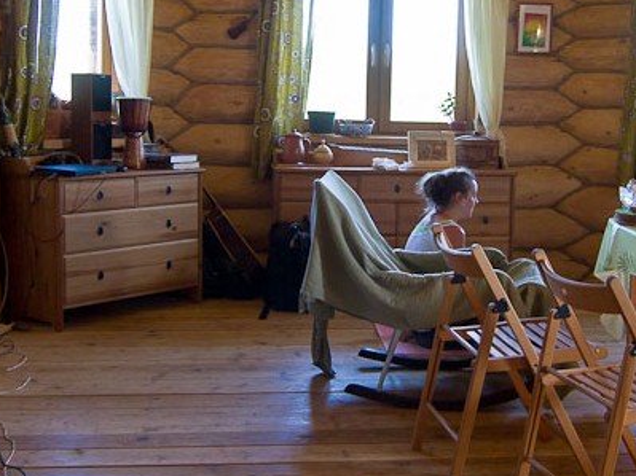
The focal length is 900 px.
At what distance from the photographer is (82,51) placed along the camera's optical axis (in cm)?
569

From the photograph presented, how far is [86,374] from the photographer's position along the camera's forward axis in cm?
424

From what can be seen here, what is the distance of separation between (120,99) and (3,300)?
1304mm

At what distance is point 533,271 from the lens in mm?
3771

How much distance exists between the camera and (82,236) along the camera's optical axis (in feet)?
16.2

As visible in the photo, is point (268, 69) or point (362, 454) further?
point (268, 69)

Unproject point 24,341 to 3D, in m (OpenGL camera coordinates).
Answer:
(-1.51, -0.53, -4.79)

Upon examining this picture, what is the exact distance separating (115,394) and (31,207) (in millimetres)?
1507

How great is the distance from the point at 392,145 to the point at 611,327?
2611mm

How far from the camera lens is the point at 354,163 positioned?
6094mm

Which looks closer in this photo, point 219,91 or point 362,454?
point 362,454

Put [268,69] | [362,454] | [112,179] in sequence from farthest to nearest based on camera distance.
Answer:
[268,69] > [112,179] > [362,454]

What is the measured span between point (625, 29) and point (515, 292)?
11.2 ft

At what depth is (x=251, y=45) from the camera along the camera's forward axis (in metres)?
6.05

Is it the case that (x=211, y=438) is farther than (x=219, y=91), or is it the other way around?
(x=219, y=91)

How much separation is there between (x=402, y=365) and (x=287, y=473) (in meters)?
1.16

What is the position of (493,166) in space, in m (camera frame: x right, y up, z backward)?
(1.16, 0.48, -5.84)

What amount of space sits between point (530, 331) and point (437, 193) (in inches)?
31.8

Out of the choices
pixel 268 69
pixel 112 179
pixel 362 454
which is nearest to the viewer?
pixel 362 454

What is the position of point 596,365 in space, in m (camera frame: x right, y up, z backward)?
(0.91, -0.41, -2.91)

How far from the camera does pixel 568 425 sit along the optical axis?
2.77 meters

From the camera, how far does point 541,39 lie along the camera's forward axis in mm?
6170

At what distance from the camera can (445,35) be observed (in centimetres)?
630
